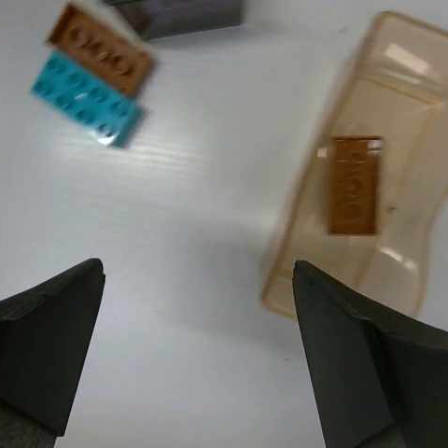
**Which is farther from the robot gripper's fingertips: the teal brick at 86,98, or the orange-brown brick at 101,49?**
The orange-brown brick

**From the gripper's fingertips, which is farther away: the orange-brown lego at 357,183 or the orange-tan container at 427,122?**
The orange-tan container

